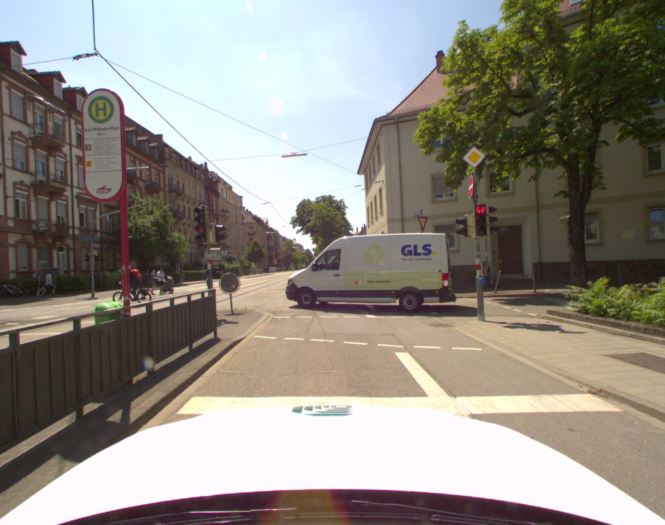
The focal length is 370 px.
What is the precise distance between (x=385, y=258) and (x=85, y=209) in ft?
106

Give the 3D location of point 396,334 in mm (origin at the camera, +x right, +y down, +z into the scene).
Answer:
(1410, 1592, 8259)

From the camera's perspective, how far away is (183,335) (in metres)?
5.94

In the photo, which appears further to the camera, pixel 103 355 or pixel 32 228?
pixel 32 228

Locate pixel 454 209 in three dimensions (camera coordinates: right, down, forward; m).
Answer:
(7.14, -3.07, 22.12)

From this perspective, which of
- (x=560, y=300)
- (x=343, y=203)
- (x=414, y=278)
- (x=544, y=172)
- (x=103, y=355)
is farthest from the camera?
(x=343, y=203)

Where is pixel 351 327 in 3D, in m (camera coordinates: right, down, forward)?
(0.45, 1.61, 9.16)

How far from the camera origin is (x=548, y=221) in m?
20.0

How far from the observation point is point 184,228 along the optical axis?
186 ft

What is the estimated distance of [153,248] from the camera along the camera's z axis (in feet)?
114

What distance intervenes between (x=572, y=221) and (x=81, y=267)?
121ft

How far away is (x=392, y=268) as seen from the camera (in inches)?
483

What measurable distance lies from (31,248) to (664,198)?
3891cm

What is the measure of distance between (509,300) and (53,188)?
3250 centimetres

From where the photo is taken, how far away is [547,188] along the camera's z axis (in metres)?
20.1

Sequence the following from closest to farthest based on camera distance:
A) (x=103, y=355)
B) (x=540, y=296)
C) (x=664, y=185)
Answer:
(x=103, y=355), (x=540, y=296), (x=664, y=185)

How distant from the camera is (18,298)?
76.2 ft

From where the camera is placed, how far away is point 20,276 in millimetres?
25825

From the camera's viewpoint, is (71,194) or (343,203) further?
(343,203)

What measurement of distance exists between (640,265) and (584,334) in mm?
14140

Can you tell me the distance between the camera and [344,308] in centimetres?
1287

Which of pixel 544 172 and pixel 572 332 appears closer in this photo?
pixel 572 332

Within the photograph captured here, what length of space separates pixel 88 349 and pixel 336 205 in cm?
6199
